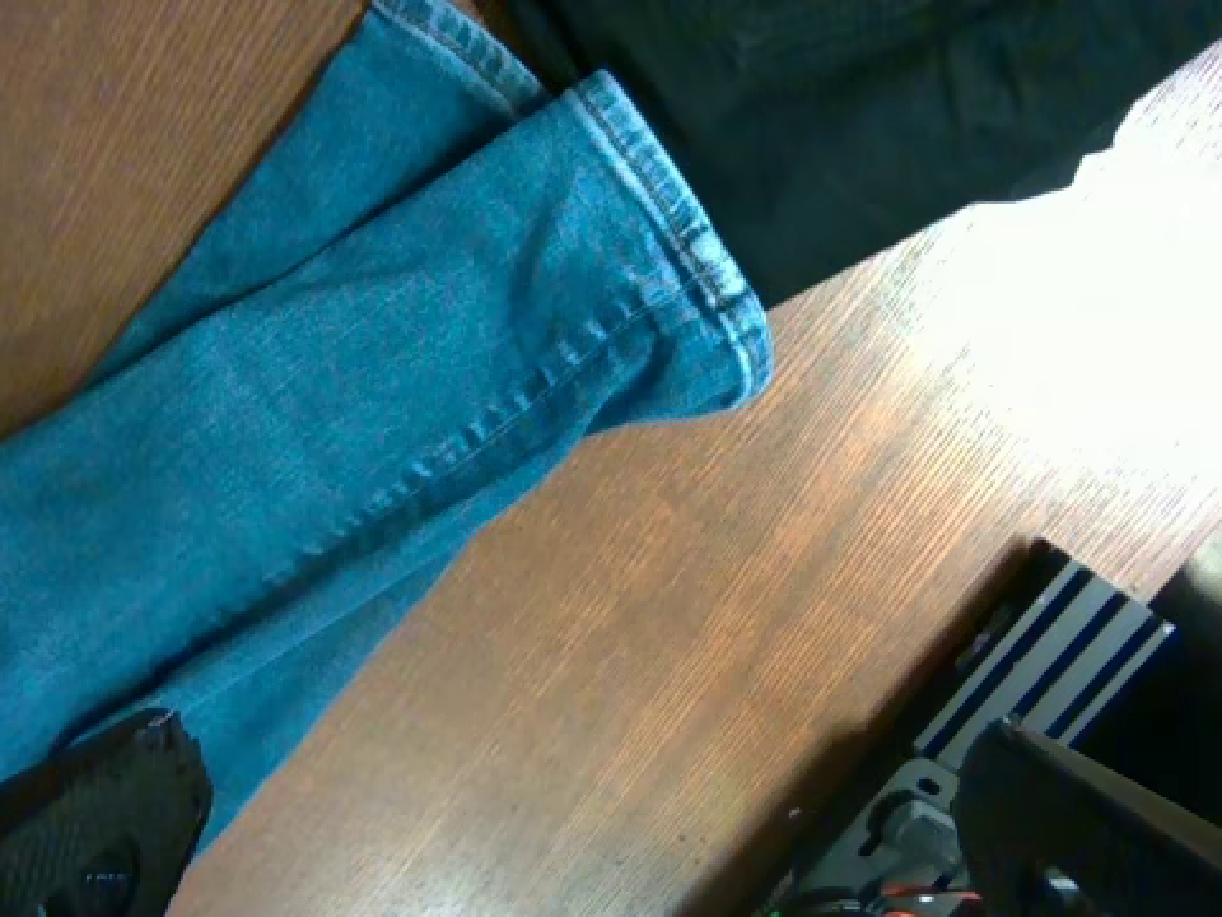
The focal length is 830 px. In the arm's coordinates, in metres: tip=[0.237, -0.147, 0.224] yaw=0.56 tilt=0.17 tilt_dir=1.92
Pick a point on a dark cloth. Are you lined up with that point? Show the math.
Dark cloth: pixel (851, 115)
Going straight down, the gripper lands at: (563, 401)
Offset right in the image ≈ 0.093 m
Offset up in the image ≈ 0.095 m
Image right, in the arm's axes = (cos(yaw), sin(yaw)) = (cos(0.56), sin(0.56)) = (0.847, 0.531)
Image up, in the arm's axes = (-sin(yaw), cos(yaw)) = (-0.531, 0.847)
Move = offset right · image right + offset up · image up = 0.093 · (0.847, 0.531) + 0.095 · (-0.531, 0.847) = (0.028, 0.130) m
Goal = tip + move = (0.237, -0.147) + (0.028, 0.130) = (0.265, -0.017) m
Distance to move = √(0.028² + 0.130²) = 0.133 m
Lined up (within 0.02 m)? 0.133 ≥ 0.02, so no
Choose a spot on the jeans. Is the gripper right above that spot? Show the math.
Jeans: pixel (454, 296)
Going straight down, the gripper lands at: (563, 401)
Offset right in the image ≈ -0.038 m
Offset up in the image ≈ 0.037 m
Image right, in the arm's axes = (cos(yaw), sin(yaw)) = (cos(0.56), sin(0.56)) = (0.847, 0.531)
Image up, in the arm's axes = (-sin(yaw), cos(yaw)) = (-0.531, 0.847)
Move = offset right · image right + offset up · image up = -0.038 · (0.847, 0.531) + 0.037 · (-0.531, 0.847) = (-0.052, 0.011) m
Goal = tip + move = (0.237, -0.147) + (-0.052, 0.011) = (0.185, -0.136) m
Distance to move = √((-0.052)² + 0.011²) = 0.053 m
Lined up (within 0.02 m)? 0.053 ≥ 0.02, so no
